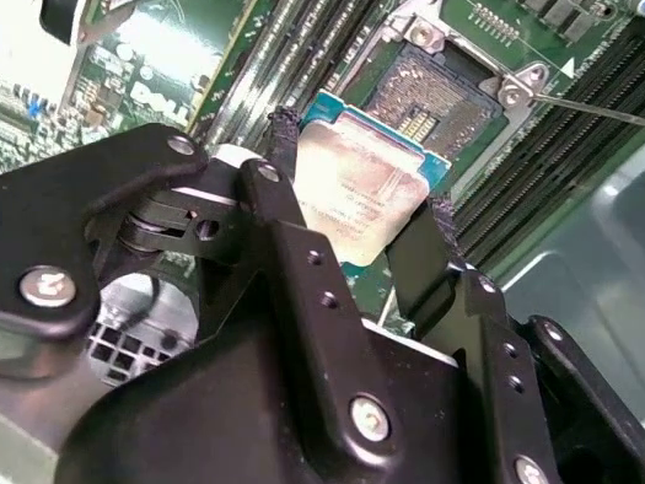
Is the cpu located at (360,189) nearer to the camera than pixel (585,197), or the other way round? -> The cpu located at (360,189) is nearer the lens.
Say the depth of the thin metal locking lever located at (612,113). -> Its depth is about 16.1 centimetres.
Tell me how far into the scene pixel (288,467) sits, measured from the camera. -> It's about 6.0 centimetres away.
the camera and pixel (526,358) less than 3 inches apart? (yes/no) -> no
